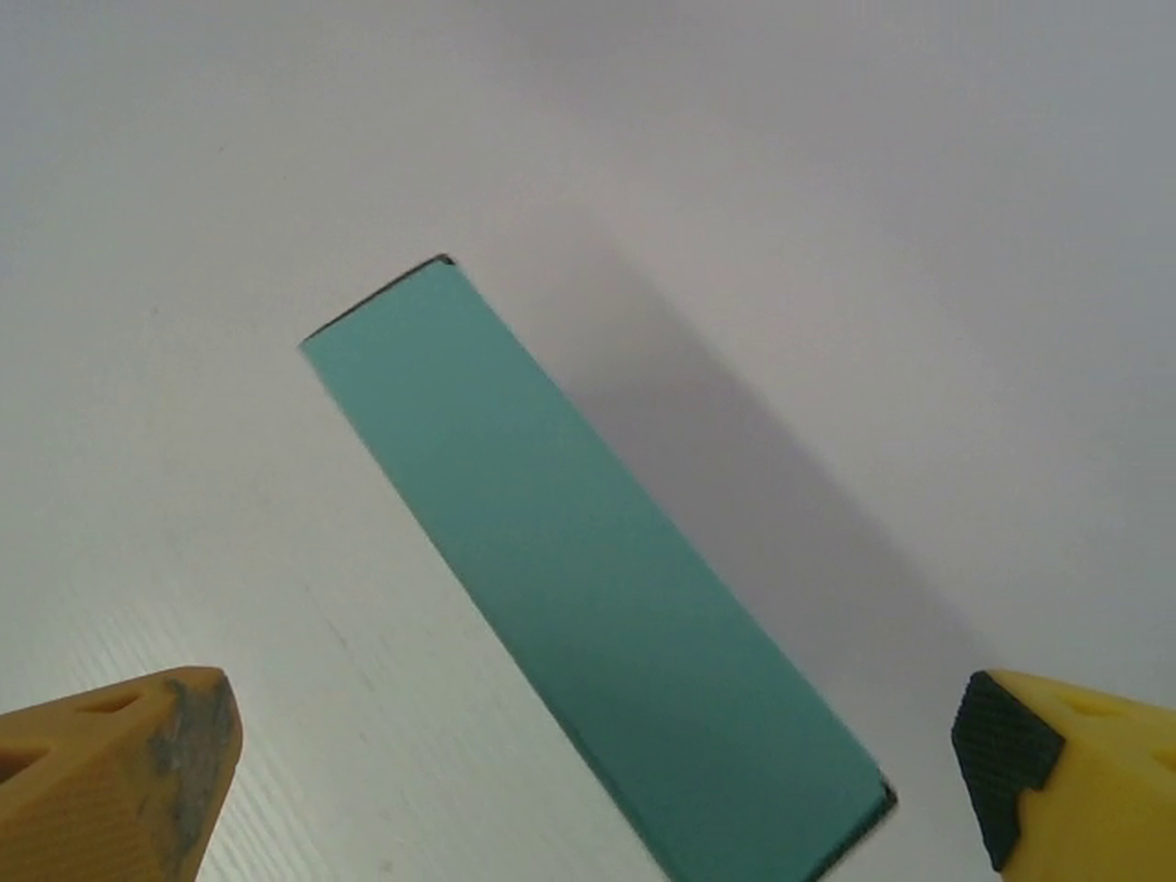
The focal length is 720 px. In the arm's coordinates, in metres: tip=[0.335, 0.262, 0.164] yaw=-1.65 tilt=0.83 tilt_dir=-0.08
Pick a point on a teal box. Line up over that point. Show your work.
Teal box: pixel (721, 754)
Where the gripper would land: (597, 714)
Offset right in the picture ≈ 0.022 m
Offset up in the picture ≈ -0.006 m
Picture right, in the arm's axes = (cos(yaw), sin(yaw)) = (cos(-1.65), sin(-1.65)) = (-0.079, -0.997)
Picture up, in the arm's axes = (-sin(yaw), cos(yaw)) = (0.997, -0.079)
Move = offset right * picture right + offset up * picture up = 0.022 * (-0.079, -0.997) + (-0.006) * (0.997, -0.079) = (-0.008, -0.021) m
Goal = tip + move = (0.335, 0.262) + (-0.008, -0.021) = (0.327, 0.241) m
Length of the move = sqrt((-0.008)^2 + (-0.021)^2) = 0.022 m
Already lined up (within 0.02 m)? 0.022 >= 0.02, so no
